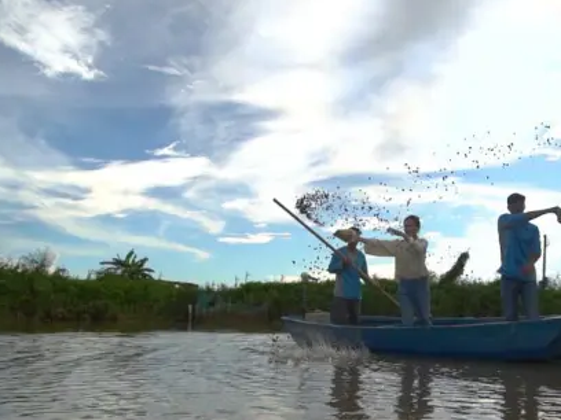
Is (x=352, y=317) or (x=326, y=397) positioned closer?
(x=326, y=397)

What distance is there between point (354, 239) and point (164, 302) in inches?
506

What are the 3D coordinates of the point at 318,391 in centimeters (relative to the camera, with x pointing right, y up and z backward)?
(35, -167, -635)

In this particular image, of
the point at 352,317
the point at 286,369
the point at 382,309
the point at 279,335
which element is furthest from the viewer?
the point at 382,309

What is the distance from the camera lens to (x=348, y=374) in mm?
8019

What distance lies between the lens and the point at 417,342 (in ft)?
32.1

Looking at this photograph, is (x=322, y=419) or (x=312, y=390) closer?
(x=322, y=419)

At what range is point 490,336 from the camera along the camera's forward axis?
29.7 ft

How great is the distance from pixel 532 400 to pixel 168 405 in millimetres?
3017

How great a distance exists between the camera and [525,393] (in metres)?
6.17

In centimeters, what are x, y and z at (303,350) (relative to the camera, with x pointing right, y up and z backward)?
(37, -223, -1101)

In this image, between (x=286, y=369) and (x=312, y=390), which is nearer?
(x=312, y=390)

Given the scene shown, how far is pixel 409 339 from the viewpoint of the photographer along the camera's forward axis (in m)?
9.89

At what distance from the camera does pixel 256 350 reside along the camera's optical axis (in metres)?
11.2

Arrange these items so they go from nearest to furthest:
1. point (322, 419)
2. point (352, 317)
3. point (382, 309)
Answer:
point (322, 419)
point (352, 317)
point (382, 309)

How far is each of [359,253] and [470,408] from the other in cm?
666

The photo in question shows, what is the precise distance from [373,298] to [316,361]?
10534 mm

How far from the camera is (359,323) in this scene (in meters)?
12.9

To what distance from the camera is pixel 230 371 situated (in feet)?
26.3

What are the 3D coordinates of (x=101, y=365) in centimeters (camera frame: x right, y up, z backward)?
(-212, -188, -862)

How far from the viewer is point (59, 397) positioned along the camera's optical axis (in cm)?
601

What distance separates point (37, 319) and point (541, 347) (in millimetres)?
15820

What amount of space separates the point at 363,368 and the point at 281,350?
2.51m
